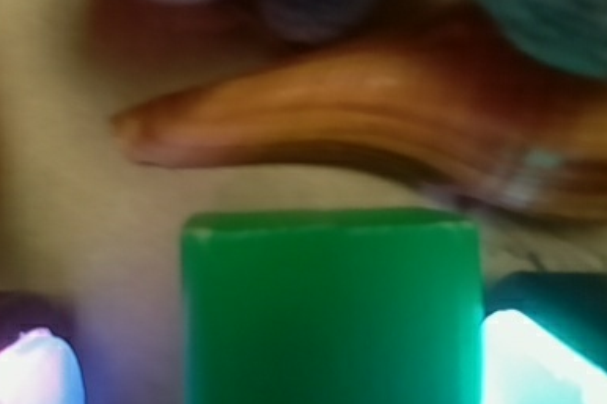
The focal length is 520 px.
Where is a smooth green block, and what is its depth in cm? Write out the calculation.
Position in the image: (337, 319)
Opposite edges: (187, 360), (480, 360)
Size in pixels = 480 − 187 = 293 px
Actual size ≈ 2.9 cm
Depth = focal length × actual size / size in pixels = 520 × 2.9 / 293 = 5.1 cm
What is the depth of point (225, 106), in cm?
6.2
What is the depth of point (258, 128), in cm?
6.1
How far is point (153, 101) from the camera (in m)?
0.07
